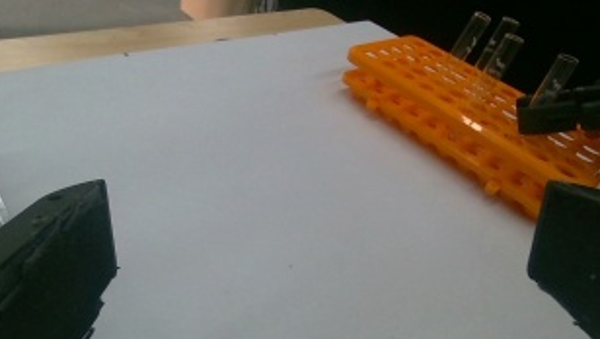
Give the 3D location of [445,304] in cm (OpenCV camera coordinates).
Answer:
(9.1, 8.6, 26.9)

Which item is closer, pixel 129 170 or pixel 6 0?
pixel 129 170

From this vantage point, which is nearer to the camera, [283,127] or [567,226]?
[567,226]

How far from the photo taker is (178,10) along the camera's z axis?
7.540 ft

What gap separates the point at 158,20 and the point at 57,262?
231.2 centimetres

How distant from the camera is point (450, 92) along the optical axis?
411 millimetres

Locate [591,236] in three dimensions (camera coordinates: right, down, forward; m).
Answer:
(0.054, 0.013, 0.081)

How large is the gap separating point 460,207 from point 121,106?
293mm

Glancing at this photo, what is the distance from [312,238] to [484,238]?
14.0 cm

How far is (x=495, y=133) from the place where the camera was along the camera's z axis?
36.2 centimetres

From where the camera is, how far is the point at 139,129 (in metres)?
0.33

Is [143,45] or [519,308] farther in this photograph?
[143,45]

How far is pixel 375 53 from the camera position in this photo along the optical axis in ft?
1.45

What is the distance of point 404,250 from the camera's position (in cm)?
29.8

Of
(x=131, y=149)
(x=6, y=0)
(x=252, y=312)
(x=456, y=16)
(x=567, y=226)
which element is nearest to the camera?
(x=567, y=226)

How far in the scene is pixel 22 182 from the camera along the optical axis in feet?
0.85

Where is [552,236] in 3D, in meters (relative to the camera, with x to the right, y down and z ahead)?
(0.051, 0.014, 0.088)

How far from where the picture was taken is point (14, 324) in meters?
0.06

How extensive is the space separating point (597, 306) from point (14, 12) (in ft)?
7.74

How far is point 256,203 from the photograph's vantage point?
0.974 feet

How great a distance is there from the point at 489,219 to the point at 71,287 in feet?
1.12

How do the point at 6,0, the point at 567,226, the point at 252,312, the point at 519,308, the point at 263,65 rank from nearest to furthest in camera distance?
the point at 567,226 < the point at 252,312 < the point at 519,308 < the point at 263,65 < the point at 6,0

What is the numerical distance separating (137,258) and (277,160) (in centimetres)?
14.1
